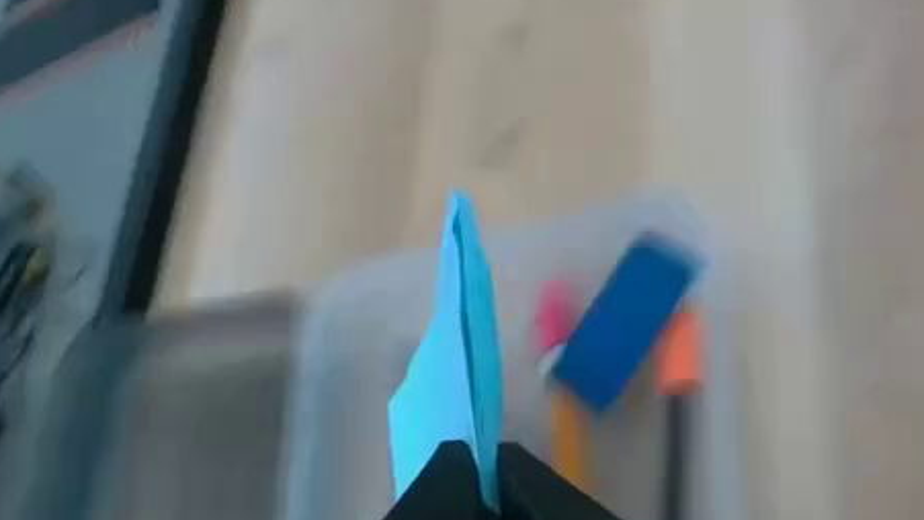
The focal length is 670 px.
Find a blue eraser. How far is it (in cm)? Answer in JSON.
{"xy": [632, 310], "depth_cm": 18.4}
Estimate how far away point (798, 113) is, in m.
0.197
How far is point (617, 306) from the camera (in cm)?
18.6
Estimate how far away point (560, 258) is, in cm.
22.5
